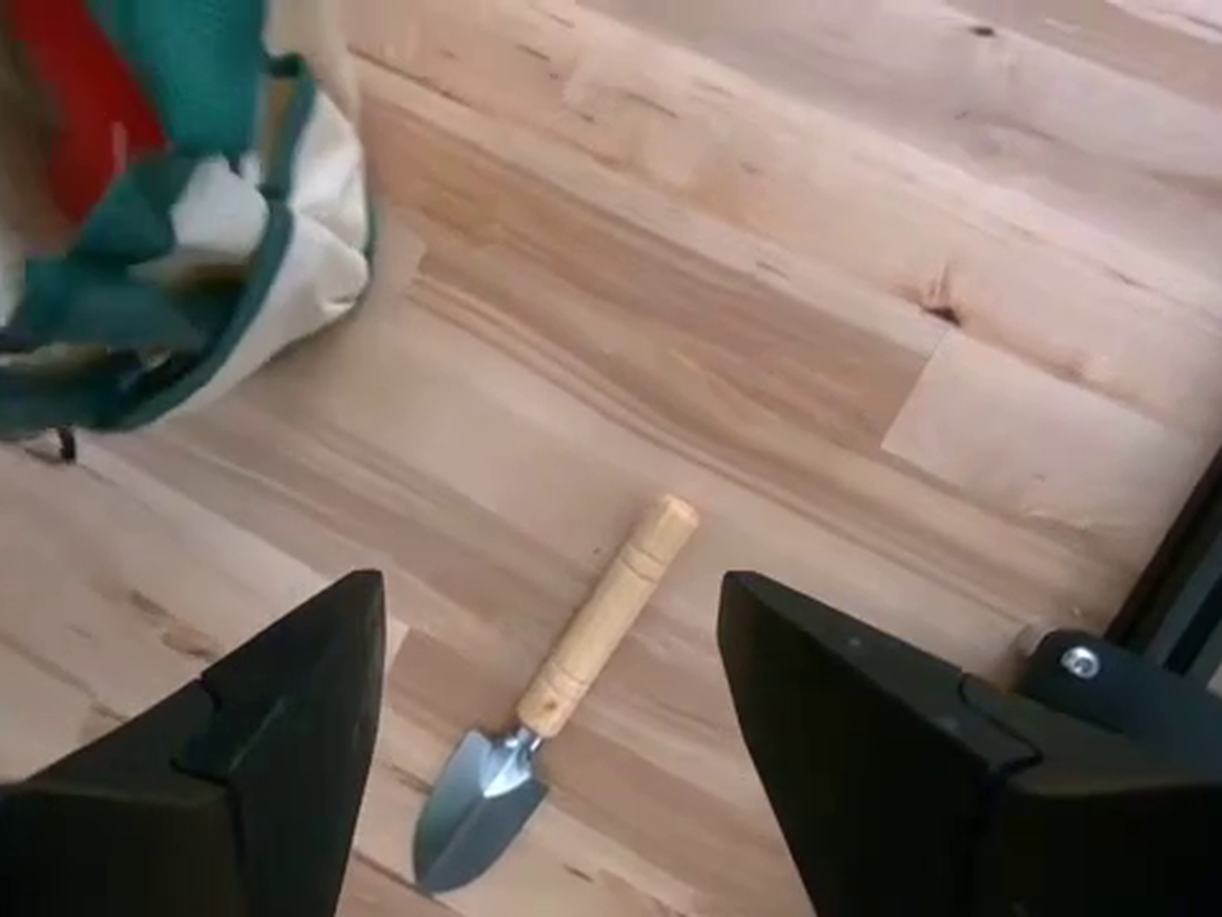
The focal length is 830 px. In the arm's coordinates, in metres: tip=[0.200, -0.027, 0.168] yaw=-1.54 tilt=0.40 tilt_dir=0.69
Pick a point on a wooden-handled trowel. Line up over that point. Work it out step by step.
Wooden-handled trowel: at (556, 694)
Going straight down, the gripper lands at: (653, 489)
Offset right in the image ≈ -0.030 m
Offset up in the image ≈ -0.068 m
Image right, in the arm's axes = (cos(yaw), sin(yaw)) = (cos(-1.54), sin(-1.54)) = (0.031, -1.000)
Image up, in the arm's axes = (-sin(yaw), cos(yaw)) = (1.000, 0.031)
Move = offset right × image right + offset up × image up = -0.030 × (0.031, -1.000) + (-0.068) × (1.000, 0.031) = (-0.069, 0.028) m
Target = tip + move = (0.200, -0.027) + (-0.069, 0.028) = (0.131, 0.001) m
Distance to move = √((-0.069)² + 0.028²) = 0.074 m
Lined up already (within 0.02 m)? 0.074 ≥ 0.02, so no
